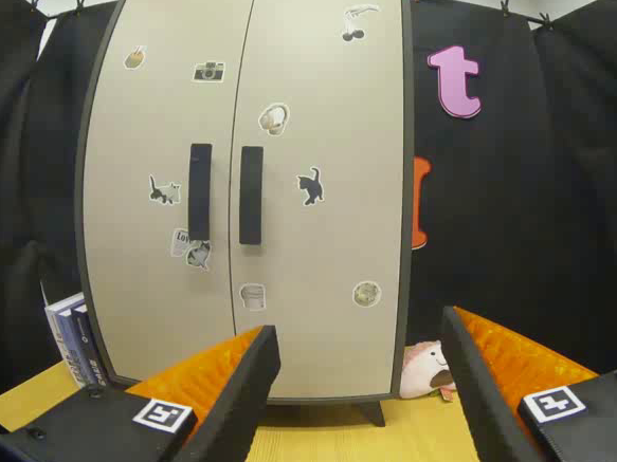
Work out how far the plush toy at (x=423, y=371) is from the camera's viewpoint. (in cm) Answer in JSON. -> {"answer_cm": 76.0}
Work out how far the spot at (x=207, y=222) is from the camera's viewpoint. (in cm) Answer in JSON. -> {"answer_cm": 46.8}
Work out how far the spot at (x=196, y=312) is from the camera's viewpoint. (in cm) Answer in JSON. -> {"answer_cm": 53.1}
Work out how far the spot at (x=237, y=297) is from the camera's viewpoint. (in cm) Answer in JSON. -> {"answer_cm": 52.7}
Work out how far the spot at (x=312, y=234) is from the camera's viewpoint. (in cm) Answer in JSON. -> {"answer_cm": 51.2}
Work out how far the spot at (x=341, y=316) is from the camera's viewpoint. (in cm) Answer in JSON. -> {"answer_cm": 54.2}
